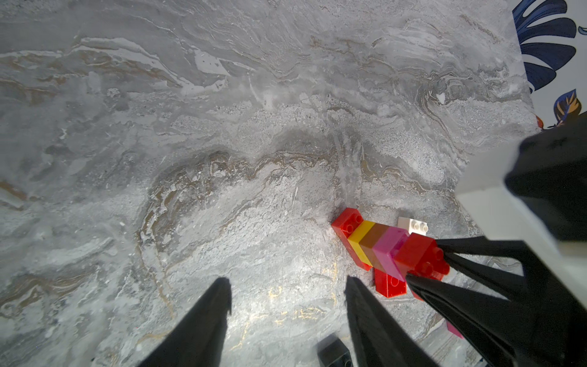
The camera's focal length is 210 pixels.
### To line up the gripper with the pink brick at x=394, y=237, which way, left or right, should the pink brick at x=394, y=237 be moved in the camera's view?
left

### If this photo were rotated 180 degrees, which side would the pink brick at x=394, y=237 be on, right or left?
left

